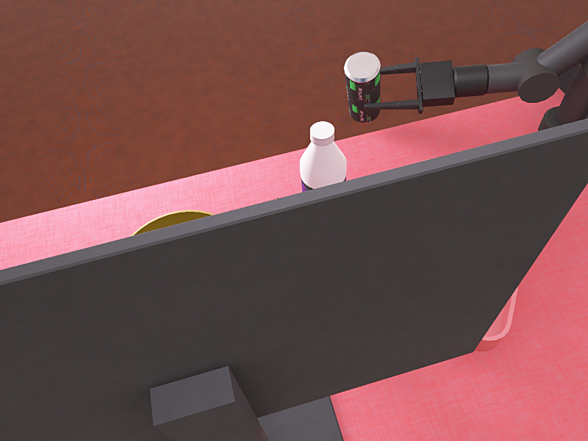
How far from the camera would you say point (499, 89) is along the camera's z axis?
71.6 centimetres

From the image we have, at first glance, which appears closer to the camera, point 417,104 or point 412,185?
point 412,185

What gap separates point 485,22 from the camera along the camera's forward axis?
88.59 inches

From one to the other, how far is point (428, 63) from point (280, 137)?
118.9cm

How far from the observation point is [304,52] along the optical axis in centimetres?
221.0

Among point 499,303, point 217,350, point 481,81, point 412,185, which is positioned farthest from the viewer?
point 481,81

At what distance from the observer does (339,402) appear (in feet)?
1.896

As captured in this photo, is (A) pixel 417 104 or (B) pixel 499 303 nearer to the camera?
(B) pixel 499 303

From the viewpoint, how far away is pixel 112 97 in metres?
2.115

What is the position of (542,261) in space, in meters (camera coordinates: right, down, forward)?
(0.353, 0.058, 0.671)

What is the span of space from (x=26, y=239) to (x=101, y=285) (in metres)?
0.641

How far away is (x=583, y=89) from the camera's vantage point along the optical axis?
0.710 m

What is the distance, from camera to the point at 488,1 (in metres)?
2.353

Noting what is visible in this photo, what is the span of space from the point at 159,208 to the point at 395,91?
4.894 ft

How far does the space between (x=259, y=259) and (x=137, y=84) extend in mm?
2147

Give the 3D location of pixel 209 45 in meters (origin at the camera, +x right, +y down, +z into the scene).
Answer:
(-0.411, -0.855, 2.297)

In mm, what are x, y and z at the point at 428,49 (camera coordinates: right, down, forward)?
(615, -783, 2159)

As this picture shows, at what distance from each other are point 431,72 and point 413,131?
126 mm

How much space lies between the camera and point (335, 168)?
605 millimetres

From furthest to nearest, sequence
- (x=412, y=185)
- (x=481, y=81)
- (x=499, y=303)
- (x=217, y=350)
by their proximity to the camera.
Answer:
(x=481, y=81) > (x=499, y=303) > (x=217, y=350) > (x=412, y=185)

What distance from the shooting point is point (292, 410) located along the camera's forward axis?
0.567 metres

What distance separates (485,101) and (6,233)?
1789mm

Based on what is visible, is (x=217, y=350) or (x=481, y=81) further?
(x=481, y=81)
